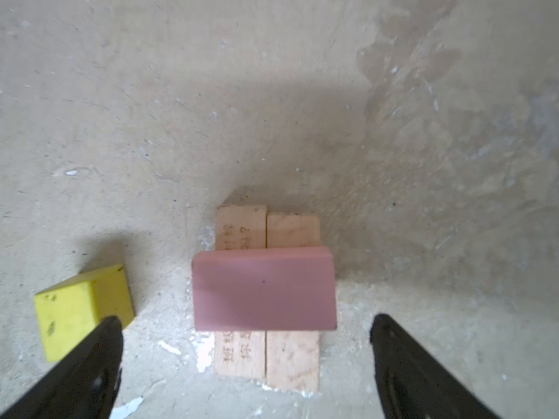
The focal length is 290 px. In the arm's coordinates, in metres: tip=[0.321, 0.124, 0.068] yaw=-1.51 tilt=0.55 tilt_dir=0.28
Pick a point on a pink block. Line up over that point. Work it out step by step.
Pink block: at (263, 289)
Where the gripper would land: (249, 304)
Gap right in the image: about 0.006 m
Gap up in the image: about 0.007 m
Image right, in the arm's axes = (cos(yaw), sin(yaw)) = (cos(-1.51), sin(-1.51)) = (0.061, -0.998)
Image up, in the arm's axes = (-sin(yaw), cos(yaw)) = (0.998, 0.061)
Move = gap right * image right + gap up * image up = 0.006 * (0.061, -0.998) + 0.007 * (0.998, 0.061) = (0.007, -0.006) m
Target = tip + move = (0.321, 0.124) + (0.007, -0.006) = (0.328, 0.118) m
Length of the move = sqrt(0.007^2 + (-0.006)^2) = 0.009 m
Lined up before moving (within 0.02 m)? 0.009 < 0.02, so yes
